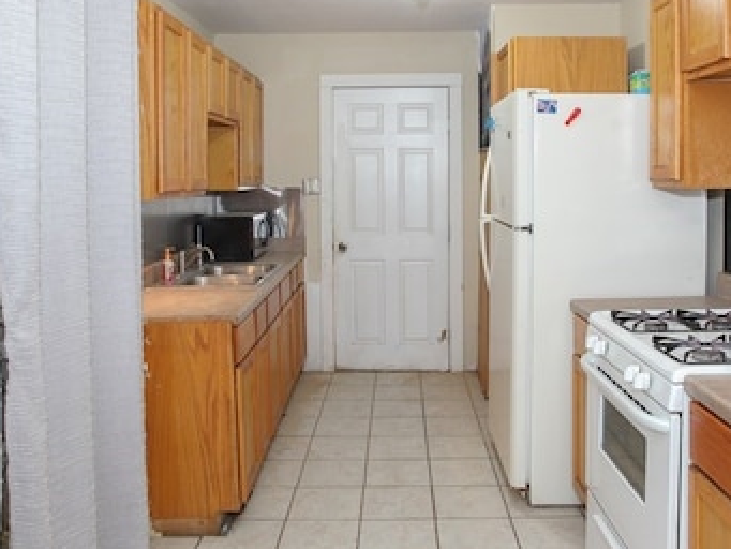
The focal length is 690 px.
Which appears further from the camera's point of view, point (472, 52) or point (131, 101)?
point (472, 52)

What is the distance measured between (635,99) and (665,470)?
144cm

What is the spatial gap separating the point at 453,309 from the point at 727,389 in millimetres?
3140

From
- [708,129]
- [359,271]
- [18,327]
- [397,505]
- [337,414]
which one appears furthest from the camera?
[359,271]

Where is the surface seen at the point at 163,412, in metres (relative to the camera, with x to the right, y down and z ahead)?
(-0.73, 0.50, 2.64)

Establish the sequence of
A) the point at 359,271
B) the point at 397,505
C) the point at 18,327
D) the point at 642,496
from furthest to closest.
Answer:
the point at 359,271 → the point at 397,505 → the point at 642,496 → the point at 18,327

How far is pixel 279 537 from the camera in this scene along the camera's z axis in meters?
2.70

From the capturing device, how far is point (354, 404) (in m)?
4.14

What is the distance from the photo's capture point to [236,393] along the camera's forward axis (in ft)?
8.70

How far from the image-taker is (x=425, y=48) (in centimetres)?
445

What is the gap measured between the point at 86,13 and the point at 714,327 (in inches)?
81.7

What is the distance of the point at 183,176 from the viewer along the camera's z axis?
9.17 ft

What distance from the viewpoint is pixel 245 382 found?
2.75m

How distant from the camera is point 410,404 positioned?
412 centimetres

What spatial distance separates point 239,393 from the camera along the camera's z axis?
2.67m

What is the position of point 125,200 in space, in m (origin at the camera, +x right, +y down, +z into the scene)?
(-0.69, -0.22, 2.03)

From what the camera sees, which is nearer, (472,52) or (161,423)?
(161,423)

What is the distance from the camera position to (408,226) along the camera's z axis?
4.64 meters

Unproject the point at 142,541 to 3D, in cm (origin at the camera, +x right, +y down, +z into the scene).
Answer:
(-68, 81, 226)

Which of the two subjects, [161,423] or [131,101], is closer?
[131,101]

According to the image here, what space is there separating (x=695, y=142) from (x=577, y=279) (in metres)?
0.67

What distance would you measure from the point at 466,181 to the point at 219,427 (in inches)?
100

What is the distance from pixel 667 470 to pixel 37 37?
1826 mm
